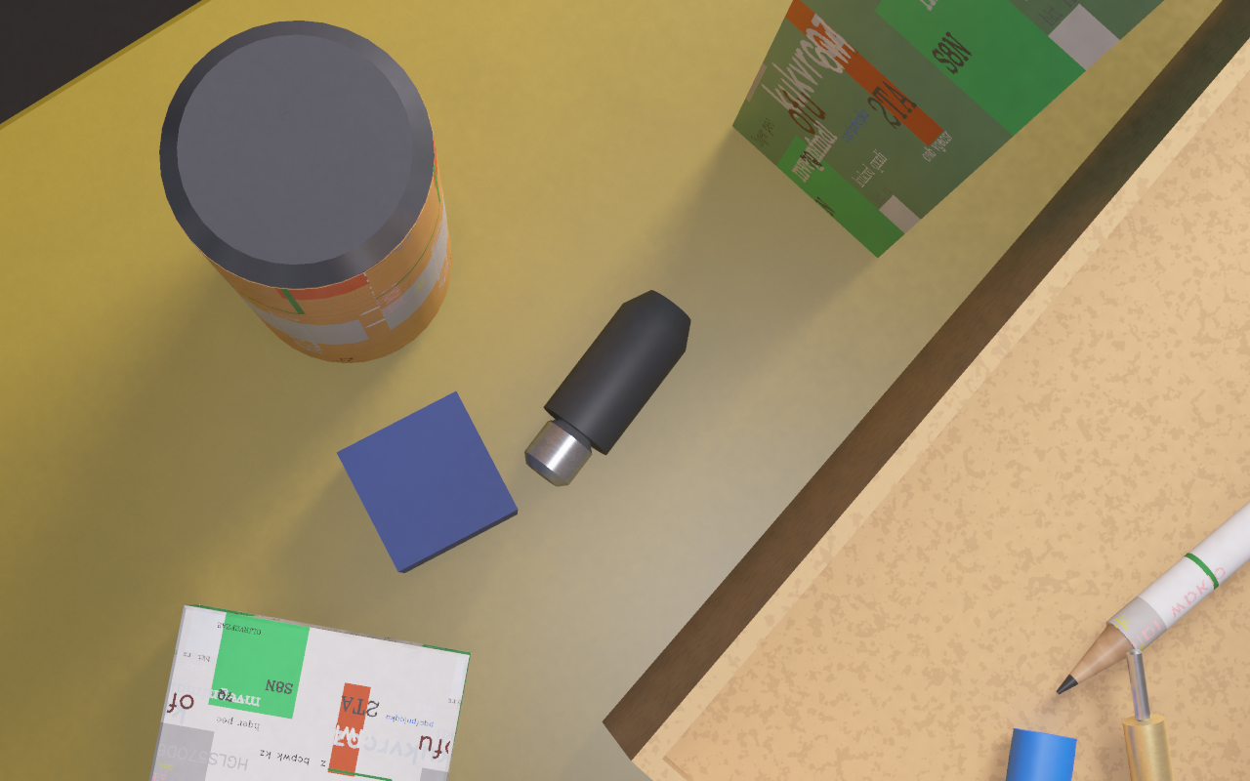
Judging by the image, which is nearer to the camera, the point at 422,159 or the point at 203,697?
the point at 422,159

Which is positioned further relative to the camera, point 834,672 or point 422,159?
point 834,672

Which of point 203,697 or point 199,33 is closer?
point 203,697

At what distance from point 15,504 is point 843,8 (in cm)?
24.9

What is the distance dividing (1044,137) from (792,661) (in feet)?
0.506

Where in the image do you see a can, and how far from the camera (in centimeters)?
(312, 186), 38.3 centimeters

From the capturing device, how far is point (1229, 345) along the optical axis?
525 mm

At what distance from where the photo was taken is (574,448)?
19.64 inches

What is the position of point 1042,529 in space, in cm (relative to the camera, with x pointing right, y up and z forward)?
(10.8, -3.6, 51.7)

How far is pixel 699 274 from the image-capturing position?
0.522 m

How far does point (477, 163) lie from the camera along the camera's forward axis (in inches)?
20.53

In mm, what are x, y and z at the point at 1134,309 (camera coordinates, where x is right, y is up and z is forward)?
(134, 21, 525)

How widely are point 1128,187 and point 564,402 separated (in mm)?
155

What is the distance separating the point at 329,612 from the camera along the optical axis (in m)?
0.507

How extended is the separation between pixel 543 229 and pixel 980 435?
0.413 ft

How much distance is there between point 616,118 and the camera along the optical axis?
525mm

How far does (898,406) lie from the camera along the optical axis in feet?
1.516

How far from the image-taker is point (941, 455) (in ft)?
1.699
